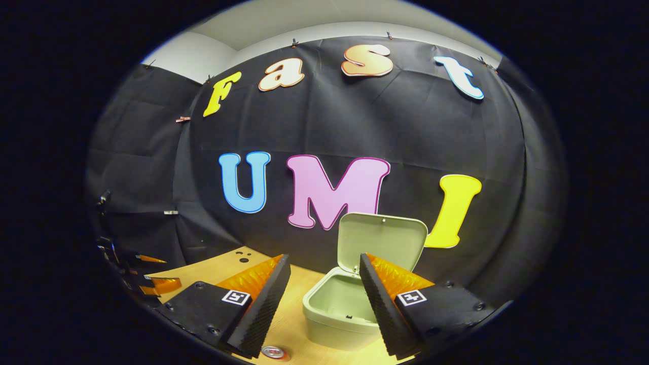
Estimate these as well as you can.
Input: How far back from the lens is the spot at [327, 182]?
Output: Close to 543 millimetres.
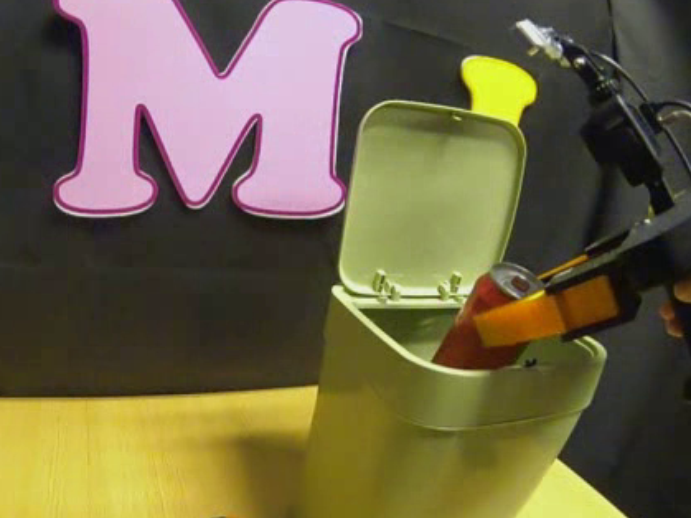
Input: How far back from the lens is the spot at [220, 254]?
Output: Close to 611 millimetres.
